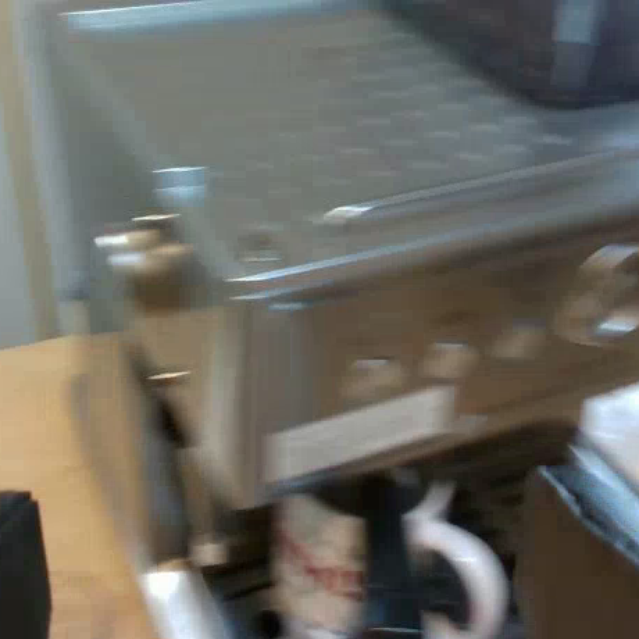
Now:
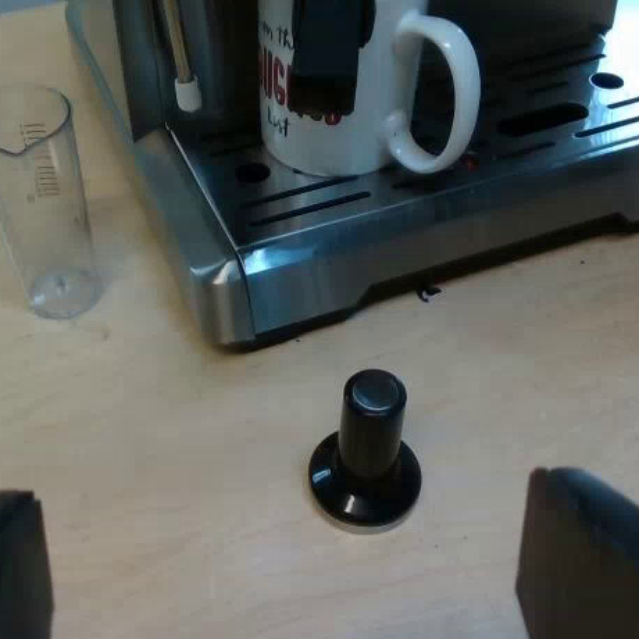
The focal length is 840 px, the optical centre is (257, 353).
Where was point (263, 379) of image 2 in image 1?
out of view
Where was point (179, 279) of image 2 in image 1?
out of view
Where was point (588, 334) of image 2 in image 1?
out of view
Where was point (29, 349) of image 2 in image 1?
out of view
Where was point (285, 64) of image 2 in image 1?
[315, 548]
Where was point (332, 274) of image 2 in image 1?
out of view
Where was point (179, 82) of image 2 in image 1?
[209, 542]
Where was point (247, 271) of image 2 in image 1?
out of view
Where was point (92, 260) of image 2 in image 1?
out of view
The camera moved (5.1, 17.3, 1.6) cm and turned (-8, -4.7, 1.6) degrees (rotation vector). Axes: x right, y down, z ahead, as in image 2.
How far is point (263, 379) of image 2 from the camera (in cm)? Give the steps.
Same point in image 1: out of view, so can't triangulate
Depth ≈ 42.1 cm
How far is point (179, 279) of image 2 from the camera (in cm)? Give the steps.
Same point in image 1: out of view, so can't triangulate
Depth ≈ 43.2 cm
